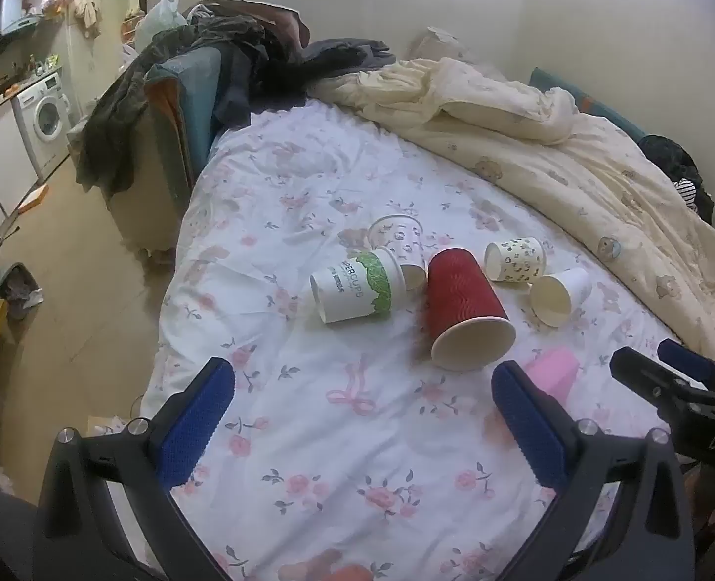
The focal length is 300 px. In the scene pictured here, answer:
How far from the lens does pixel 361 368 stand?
0.960 ft

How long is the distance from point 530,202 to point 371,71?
0.62 metres

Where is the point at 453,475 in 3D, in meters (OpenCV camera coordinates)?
(0.085, 0.168, 0.229)

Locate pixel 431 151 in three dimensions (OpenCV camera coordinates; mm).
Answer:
(162, -302, 602)

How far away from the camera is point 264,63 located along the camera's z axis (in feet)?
2.27

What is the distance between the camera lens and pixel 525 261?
35.8cm

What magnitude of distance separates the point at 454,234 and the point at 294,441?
1.192 ft

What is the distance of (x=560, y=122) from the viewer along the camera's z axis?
541 mm

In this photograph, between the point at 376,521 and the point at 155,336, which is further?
the point at 155,336

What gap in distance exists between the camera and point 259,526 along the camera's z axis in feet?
0.56

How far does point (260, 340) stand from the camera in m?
0.29

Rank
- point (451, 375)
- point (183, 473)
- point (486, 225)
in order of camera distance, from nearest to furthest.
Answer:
point (183, 473)
point (451, 375)
point (486, 225)

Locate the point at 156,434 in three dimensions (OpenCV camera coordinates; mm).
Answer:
(-55, 40, 63)

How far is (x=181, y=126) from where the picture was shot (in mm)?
382

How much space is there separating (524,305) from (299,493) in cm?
35.1

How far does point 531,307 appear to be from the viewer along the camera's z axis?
0.37m

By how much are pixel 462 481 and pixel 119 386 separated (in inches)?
36.85

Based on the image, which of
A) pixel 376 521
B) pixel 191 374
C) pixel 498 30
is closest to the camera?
pixel 376 521

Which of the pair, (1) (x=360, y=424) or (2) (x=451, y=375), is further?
(2) (x=451, y=375)

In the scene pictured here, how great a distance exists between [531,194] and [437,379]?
0.41m

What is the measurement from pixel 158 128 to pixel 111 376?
0.76 meters

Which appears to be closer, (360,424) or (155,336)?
(360,424)

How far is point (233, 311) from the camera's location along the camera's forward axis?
28.5cm
